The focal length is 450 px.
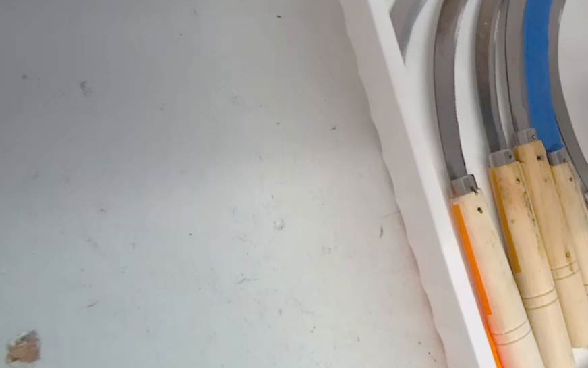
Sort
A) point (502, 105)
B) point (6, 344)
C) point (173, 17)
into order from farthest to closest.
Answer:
point (502, 105), point (173, 17), point (6, 344)

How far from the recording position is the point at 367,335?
251 millimetres

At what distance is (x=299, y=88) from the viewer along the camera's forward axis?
0.255m

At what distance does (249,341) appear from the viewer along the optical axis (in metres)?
0.238

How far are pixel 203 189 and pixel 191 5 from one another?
0.085 metres

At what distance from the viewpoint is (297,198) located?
24.9cm

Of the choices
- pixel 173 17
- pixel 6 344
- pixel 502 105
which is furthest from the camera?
pixel 502 105

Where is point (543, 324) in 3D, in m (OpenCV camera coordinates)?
(0.155, 0.087, 0.264)

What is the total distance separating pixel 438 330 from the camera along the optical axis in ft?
0.840

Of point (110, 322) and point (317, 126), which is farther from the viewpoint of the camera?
point (317, 126)

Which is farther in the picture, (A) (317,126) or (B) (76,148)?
(A) (317,126)

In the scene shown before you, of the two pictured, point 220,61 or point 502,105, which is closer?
point 220,61

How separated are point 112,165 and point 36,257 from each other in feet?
0.131

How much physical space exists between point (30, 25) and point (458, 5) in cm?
21.7

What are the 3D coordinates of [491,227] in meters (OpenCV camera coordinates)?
(0.118, 0.027, 0.260)

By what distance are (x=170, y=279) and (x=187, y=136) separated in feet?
0.197

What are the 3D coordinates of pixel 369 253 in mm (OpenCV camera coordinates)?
(42, 37, 255)

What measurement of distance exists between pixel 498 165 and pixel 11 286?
0.237 meters

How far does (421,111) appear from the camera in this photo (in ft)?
0.897

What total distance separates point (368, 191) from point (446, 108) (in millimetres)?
71

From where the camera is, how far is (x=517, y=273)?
0.271 meters

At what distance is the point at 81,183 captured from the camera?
0.231m

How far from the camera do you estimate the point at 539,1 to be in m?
0.294
